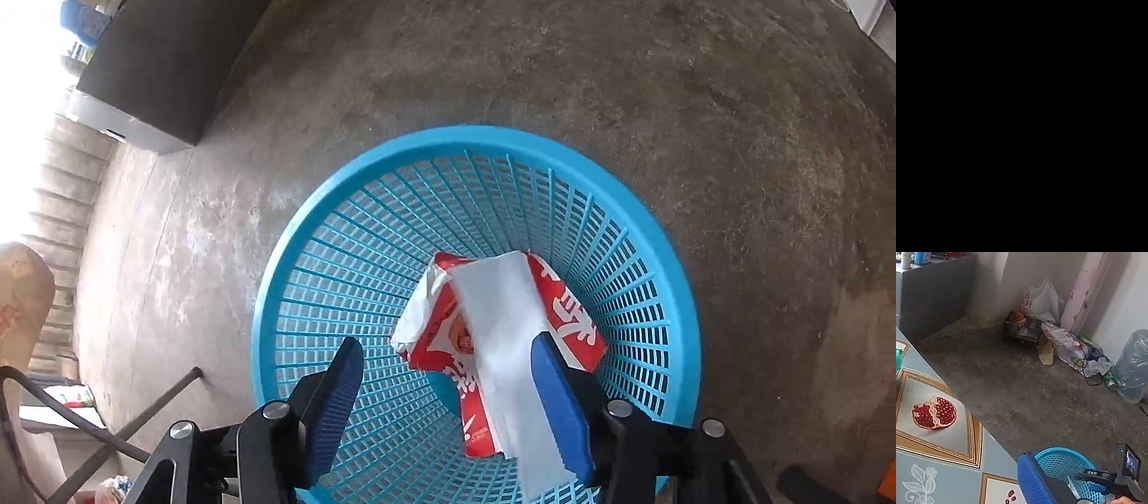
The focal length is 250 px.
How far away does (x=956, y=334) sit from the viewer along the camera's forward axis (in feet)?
4.324

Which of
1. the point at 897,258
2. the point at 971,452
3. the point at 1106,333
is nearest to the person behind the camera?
the point at 971,452

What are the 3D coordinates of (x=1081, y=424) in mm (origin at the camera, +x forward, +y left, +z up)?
(1150, -287, -209)

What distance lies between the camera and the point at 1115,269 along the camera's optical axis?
148.3 cm

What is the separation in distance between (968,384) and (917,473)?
2.750ft

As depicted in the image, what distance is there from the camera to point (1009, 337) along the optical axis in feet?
4.629

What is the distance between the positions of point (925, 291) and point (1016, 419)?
2.233 feet

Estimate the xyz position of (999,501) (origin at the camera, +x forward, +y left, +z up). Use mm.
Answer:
(257, 19, -138)

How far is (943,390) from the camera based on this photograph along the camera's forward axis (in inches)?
13.90

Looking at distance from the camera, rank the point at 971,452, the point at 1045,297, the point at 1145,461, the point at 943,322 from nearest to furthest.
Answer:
the point at 971,452 < the point at 1145,461 < the point at 943,322 < the point at 1045,297

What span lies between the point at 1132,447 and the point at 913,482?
120.3cm

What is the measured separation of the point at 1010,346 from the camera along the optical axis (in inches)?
55.39

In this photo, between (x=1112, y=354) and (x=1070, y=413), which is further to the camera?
(x=1112, y=354)

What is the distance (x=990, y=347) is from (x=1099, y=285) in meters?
0.822

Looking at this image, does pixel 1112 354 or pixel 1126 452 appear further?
pixel 1112 354

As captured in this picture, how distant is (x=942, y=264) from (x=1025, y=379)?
26.29 inches

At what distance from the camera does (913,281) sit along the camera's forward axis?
2.891 feet

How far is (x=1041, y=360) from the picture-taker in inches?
55.59

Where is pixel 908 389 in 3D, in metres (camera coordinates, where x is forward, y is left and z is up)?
(0.324, 0.159, -0.015)

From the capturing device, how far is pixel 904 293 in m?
0.872

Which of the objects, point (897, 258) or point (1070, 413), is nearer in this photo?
point (897, 258)

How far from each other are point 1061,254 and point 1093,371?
2.770ft

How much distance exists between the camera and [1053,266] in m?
1.632
